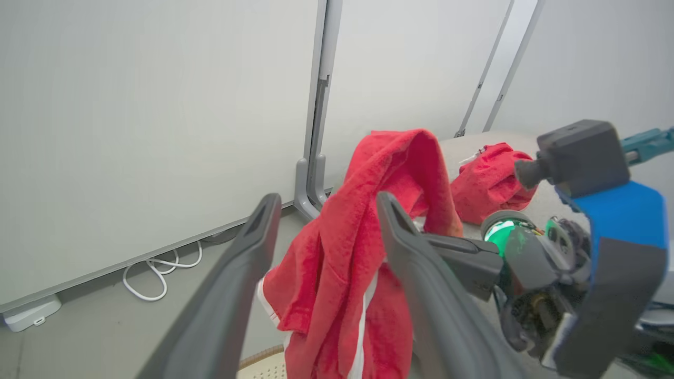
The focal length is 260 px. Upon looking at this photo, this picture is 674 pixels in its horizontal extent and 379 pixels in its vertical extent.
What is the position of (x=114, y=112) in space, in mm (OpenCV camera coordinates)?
(-418, -131, 463)

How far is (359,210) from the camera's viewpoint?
5.30 inches

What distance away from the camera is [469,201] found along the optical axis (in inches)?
16.82

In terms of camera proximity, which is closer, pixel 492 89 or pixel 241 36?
pixel 241 36

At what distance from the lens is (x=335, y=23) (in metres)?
0.676

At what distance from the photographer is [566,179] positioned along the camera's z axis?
0.402 ft

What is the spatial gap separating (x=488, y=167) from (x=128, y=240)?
30.98 inches

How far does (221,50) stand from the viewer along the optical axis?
534mm

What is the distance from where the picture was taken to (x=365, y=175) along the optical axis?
5.12 inches

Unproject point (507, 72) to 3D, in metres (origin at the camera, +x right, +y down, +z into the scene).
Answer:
(0.865, -0.557, 1.271)

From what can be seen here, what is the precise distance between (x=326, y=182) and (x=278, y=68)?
1.509ft

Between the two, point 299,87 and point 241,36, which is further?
point 299,87

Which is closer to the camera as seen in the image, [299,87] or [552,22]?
[299,87]

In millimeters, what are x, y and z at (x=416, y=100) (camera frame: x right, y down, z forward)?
(343, -355, 1099)

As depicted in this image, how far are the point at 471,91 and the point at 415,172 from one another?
1.502m

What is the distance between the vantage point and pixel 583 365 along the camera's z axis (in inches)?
3.99

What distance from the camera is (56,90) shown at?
39.4 centimetres

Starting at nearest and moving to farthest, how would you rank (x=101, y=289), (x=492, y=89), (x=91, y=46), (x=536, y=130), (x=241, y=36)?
(x=91, y=46) < (x=241, y=36) < (x=101, y=289) < (x=536, y=130) < (x=492, y=89)

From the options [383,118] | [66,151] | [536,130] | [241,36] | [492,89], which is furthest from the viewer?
[492,89]

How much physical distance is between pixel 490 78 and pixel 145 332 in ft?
5.681

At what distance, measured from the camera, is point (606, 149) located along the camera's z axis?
0.111m

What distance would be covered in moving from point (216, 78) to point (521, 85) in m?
1.387

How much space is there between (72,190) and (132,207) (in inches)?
4.40
